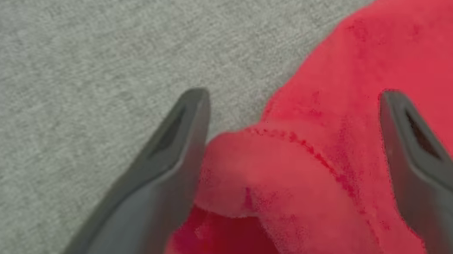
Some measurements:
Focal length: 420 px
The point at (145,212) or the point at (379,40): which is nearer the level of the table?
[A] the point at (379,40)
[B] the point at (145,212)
A
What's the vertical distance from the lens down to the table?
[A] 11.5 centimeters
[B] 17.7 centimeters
A
